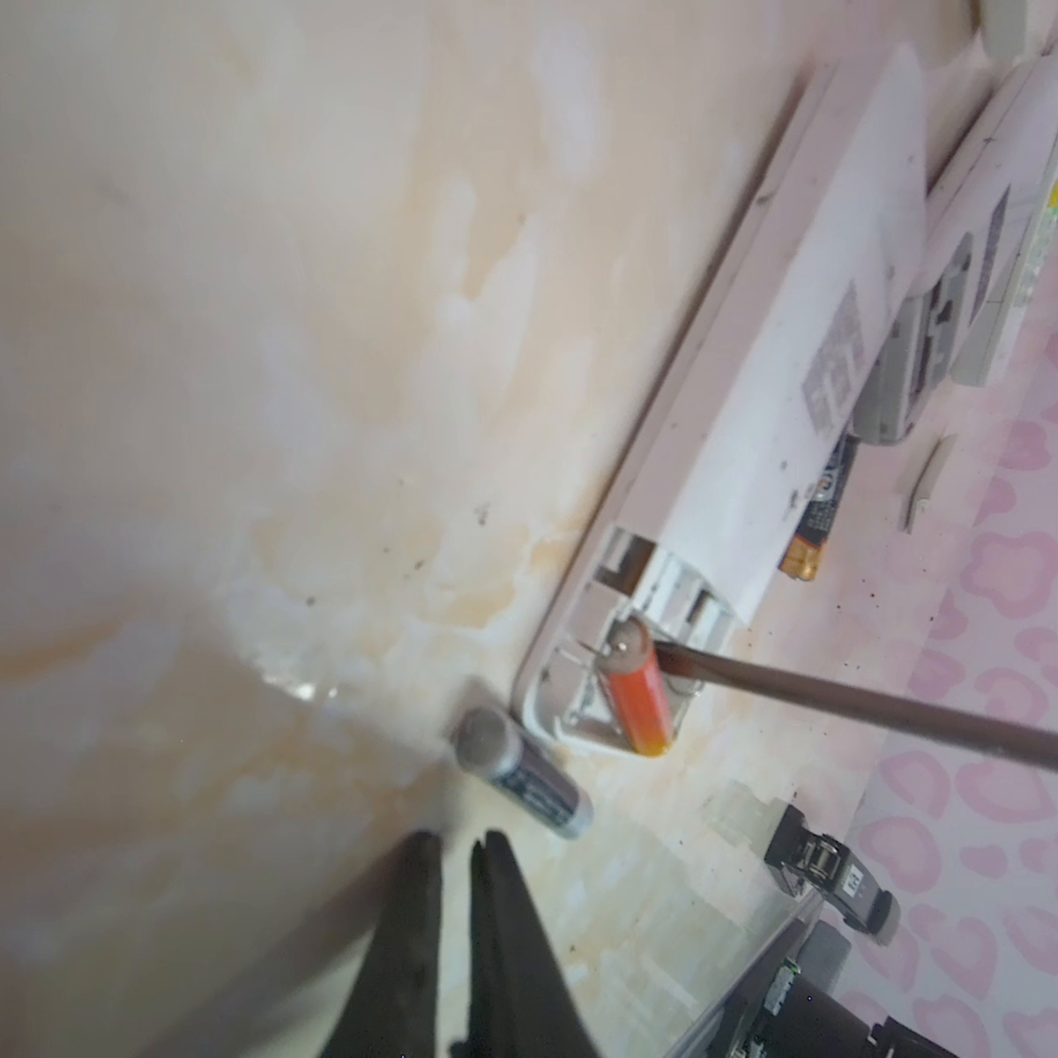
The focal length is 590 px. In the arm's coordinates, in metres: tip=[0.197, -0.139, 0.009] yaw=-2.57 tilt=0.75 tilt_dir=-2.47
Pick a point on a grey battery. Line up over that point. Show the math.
Grey battery: at (524, 777)
Going straight down, the gripper lands at: (428, 850)
Error right in the picture ≈ 0.013 m
Error up in the picture ≈ 0.013 m
Picture right, in the arm's axes = (cos(yaw), sin(yaw)) = (cos(-2.57), sin(-2.57)) = (-0.841, -0.541)
Picture up, in the arm's axes = (-sin(yaw), cos(yaw)) = (0.541, -0.841)
Move = error right × picture right + error up × picture up = 0.013 × (-0.841, -0.541) + 0.013 × (0.541, -0.841) = (-0.004, -0.018) m
Goal = tip + move = (0.197, -0.139) + (-0.004, -0.018) = (0.193, -0.157) m
Distance to move = √((-0.004)² + (-0.018)²) = 0.018 m
Lined up before moving (within 0.02 m)? 0.018 < 0.02, so yes
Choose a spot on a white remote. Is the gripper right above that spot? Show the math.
White remote: at (757, 430)
Going straight down, the gripper lands at: (428, 850)
Error right in the picture ≈ 0.059 m
Error up in the picture ≈ 0.059 m
Picture right, in the arm's axes = (cos(yaw), sin(yaw)) = (cos(-2.57), sin(-2.57)) = (-0.841, -0.541)
Picture up, in the arm's axes = (-sin(yaw), cos(yaw)) = (0.541, -0.841)
Move = error right × picture right + error up × picture up = 0.059 × (-0.841, -0.541) + 0.059 × (0.541, -0.841) = (-0.018, -0.082) m
Goal = tip + move = (0.197, -0.139) + (-0.018, -0.082) = (0.179, -0.221) m
Distance to move = √((-0.018)² + (-0.082)²) = 0.084 m
Lined up (within 0.02 m)? 0.084 ≥ 0.02, so no
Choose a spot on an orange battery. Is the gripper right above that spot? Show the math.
Orange battery: at (638, 697)
Going straight down, the gripper lands at: (428, 850)
Error right in the picture ≈ 0.032 m
Error up in the picture ≈ 0.021 m
Picture right, in the arm's axes = (cos(yaw), sin(yaw)) = (cos(-2.57), sin(-2.57)) = (-0.841, -0.541)
Picture up, in the arm's axes = (-sin(yaw), cos(yaw)) = (0.541, -0.841)
Move = error right × picture right + error up × picture up = 0.032 × (-0.841, -0.541) + 0.021 × (0.541, -0.841) = (-0.016, -0.035) m
Goal = tip + move = (0.197, -0.139) + (-0.016, -0.035) = (0.181, -0.174) m
Distance to move = √((-0.016)² + (-0.035)²) = 0.038 m
Lined up (within 0.02 m)? 0.038 ≥ 0.02, so no
